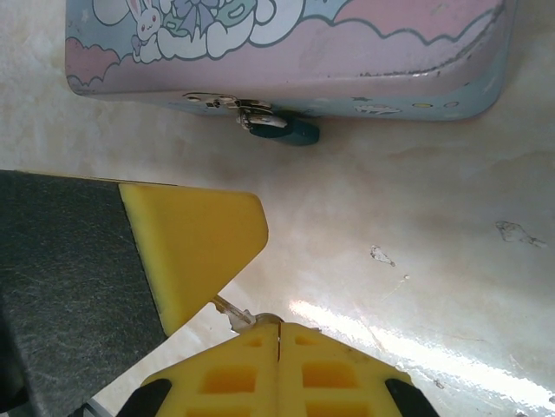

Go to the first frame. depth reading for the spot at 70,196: 6.9 centimetres
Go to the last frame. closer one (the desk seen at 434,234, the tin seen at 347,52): the tin
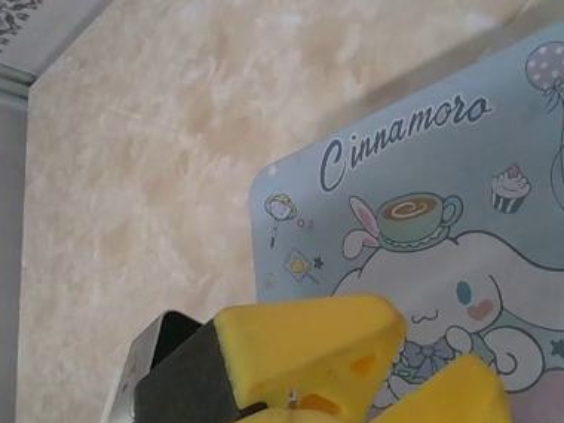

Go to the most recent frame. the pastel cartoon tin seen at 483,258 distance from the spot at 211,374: 11.9 centimetres
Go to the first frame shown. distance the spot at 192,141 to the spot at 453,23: 17.7 centimetres
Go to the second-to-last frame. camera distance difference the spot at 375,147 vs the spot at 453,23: 8.5 centimetres
